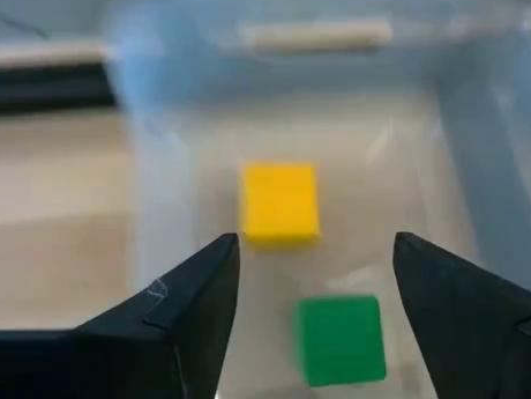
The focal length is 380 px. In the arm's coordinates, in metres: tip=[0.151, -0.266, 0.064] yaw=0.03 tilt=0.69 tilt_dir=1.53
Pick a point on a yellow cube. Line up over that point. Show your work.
Yellow cube: pixel (279, 200)
Where the gripper would land: (304, 279)
Offset right in the image: about -0.014 m
Offset up in the image: about 0.028 m
Image right, in the arm's axes = (cos(yaw), sin(yaw)) = (cos(0.03), sin(0.03)) = (1.000, 0.030)
Image up, in the arm's axes = (-sin(yaw), cos(yaw)) = (-0.030, 1.000)
Move = offset right * image right + offset up * image up = -0.014 * (1.000, 0.030) + 0.028 * (-0.030, 1.000) = (-0.015, 0.028) m
New position = tip + move = (0.151, -0.266) + (-0.015, 0.028) = (0.136, -0.238) m
Length of the move = sqrt((-0.015)^2 + 0.028^2) = 0.032 m
Lined up before the move (within 0.02 m)? 0.032 >= 0.02, so no
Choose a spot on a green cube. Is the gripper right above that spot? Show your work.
Green cube: pixel (339, 338)
Where the gripper would land: (304, 279)
Offset right in the image: about 0.011 m
Offset up in the image: about -0.026 m
Image right, in the arm's axes = (cos(yaw), sin(yaw)) = (cos(0.03), sin(0.03)) = (1.000, 0.030)
Image up, in the arm's axes = (-sin(yaw), cos(yaw)) = (-0.030, 1.000)
Move = offset right * image right + offset up * image up = 0.011 * (1.000, 0.030) + (-0.026) * (-0.030, 1.000) = (0.012, -0.026) m
New position = tip + move = (0.151, -0.266) + (0.012, -0.026) = (0.163, -0.292) m
Length of the move = sqrt(0.012^2 + (-0.026)^2) = 0.029 m
Lined up (within 0.02 m)? 0.029 >= 0.02, so no
